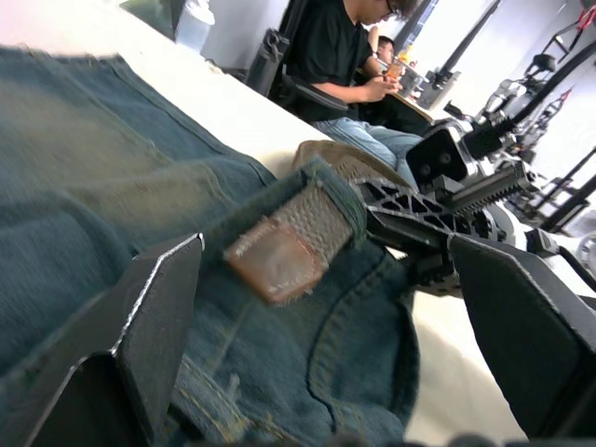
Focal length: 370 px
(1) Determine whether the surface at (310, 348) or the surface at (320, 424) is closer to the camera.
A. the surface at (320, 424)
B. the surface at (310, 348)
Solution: A
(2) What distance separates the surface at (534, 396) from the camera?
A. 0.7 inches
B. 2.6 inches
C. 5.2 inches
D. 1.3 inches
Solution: B
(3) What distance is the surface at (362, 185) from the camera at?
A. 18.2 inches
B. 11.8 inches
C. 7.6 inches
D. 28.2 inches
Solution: C
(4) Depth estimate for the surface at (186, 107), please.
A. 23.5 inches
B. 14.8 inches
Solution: B
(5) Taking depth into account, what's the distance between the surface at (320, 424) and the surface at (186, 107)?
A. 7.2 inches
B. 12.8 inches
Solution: B
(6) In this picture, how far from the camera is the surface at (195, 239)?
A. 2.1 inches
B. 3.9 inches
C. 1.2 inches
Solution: B
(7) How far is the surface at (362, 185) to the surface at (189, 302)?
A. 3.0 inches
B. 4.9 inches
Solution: B
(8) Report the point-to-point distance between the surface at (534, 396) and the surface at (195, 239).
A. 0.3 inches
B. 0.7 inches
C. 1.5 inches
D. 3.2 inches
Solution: D
